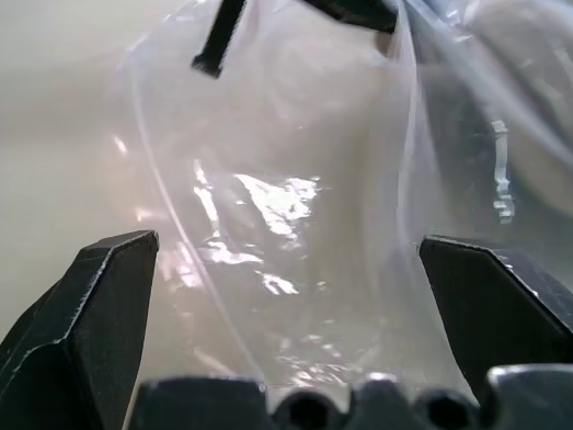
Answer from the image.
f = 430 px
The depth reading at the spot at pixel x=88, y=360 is 5.9 cm.
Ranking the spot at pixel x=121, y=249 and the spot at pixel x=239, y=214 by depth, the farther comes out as the spot at pixel x=239, y=214.
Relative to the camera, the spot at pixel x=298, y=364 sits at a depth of 14.4 cm.
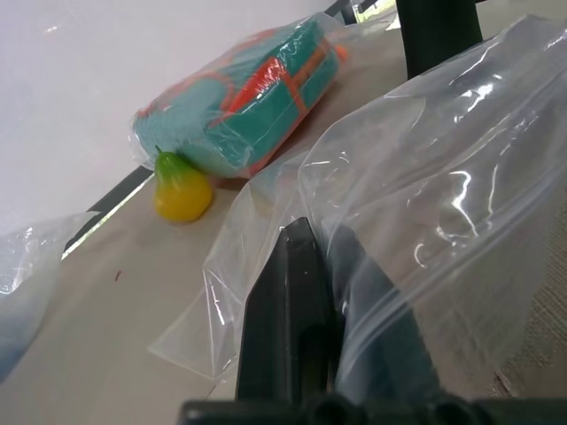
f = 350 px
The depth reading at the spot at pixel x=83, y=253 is 37.7 cm.
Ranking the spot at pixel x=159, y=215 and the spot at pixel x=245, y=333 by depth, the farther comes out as the spot at pixel x=159, y=215.
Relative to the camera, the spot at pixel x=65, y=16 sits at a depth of 47.9 cm.
